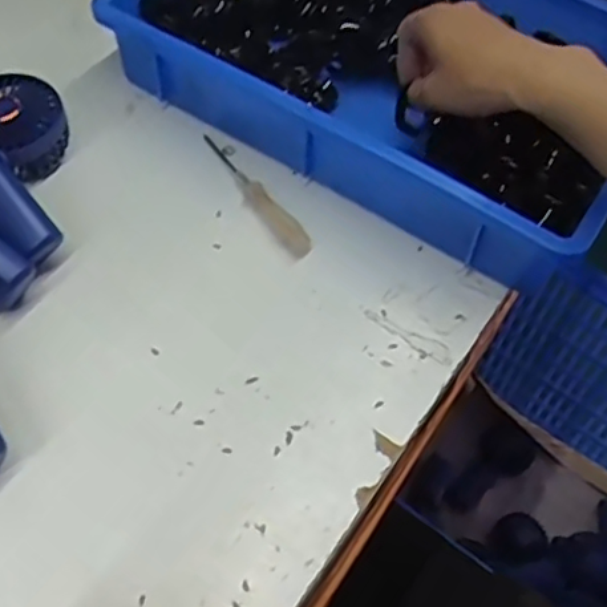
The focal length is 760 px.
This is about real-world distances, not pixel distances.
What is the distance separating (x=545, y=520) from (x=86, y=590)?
3.359ft

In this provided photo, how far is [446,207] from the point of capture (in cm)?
53.5

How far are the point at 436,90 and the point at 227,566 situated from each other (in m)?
0.34

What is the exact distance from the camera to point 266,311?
54.8 cm

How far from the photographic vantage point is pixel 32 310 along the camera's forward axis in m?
0.54

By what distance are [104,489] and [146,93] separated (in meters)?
0.35

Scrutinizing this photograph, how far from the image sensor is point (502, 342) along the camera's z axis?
1334 millimetres

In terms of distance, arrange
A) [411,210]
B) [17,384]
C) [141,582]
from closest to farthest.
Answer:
[141,582]
[17,384]
[411,210]

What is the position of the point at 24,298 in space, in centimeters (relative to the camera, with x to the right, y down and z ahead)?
(-19.7, -0.4, 54.3)

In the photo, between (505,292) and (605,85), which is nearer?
(605,85)

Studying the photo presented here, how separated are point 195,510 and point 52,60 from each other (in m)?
0.54

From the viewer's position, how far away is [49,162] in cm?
60.6

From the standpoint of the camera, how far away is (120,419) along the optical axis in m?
0.50

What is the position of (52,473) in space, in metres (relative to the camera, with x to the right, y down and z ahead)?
(-0.155, 0.105, 0.475)

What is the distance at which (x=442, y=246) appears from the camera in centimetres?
58.0

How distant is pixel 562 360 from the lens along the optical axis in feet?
4.16

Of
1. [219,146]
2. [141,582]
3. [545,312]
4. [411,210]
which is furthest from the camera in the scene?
[545,312]

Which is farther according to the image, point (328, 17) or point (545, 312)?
point (545, 312)

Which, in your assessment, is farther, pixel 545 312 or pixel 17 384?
pixel 545 312

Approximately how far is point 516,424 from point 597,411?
0.15 metres

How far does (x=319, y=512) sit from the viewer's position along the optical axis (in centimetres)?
46.5

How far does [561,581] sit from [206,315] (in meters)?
0.86

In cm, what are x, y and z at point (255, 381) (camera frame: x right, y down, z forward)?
(-3.2, 5.3, 51.4)
